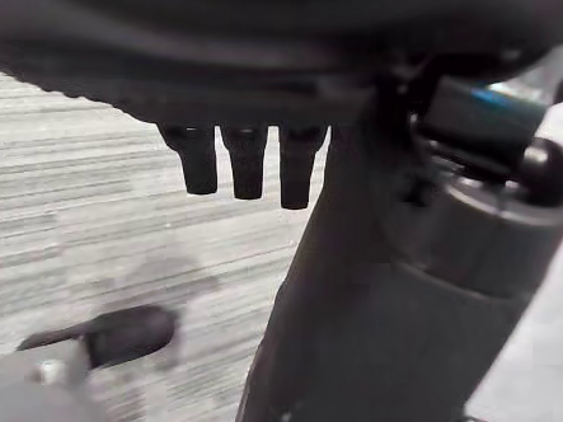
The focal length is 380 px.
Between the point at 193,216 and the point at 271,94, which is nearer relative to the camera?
the point at 271,94

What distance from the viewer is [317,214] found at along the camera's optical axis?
0.079 m

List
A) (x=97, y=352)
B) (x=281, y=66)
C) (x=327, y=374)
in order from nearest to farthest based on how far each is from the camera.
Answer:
(x=281, y=66), (x=327, y=374), (x=97, y=352)

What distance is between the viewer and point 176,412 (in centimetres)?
61.3

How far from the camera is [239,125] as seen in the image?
0.222ft

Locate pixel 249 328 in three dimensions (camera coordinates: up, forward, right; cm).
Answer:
(-20.3, 67.2, -5.5)

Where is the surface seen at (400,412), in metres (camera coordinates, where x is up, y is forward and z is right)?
(-0.046, 0.090, 0.028)

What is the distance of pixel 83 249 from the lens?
589 mm

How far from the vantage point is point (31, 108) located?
581mm

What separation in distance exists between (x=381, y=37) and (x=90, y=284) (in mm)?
630

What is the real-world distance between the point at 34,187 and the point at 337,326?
623 mm

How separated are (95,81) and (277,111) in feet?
0.095

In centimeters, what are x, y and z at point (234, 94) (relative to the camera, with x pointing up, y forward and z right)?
(1.9, 6.0, -0.8)

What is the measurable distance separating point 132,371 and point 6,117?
1.390 feet

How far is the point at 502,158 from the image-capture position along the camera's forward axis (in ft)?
0.187

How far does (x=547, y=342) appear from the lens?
0.584m

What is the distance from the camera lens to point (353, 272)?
0.072 meters

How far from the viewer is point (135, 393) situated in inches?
23.43

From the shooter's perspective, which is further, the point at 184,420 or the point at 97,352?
the point at 184,420

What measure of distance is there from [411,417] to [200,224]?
0.593 m

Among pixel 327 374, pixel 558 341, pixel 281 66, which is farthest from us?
pixel 558 341

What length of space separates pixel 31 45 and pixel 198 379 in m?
0.656

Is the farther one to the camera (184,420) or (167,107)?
(184,420)
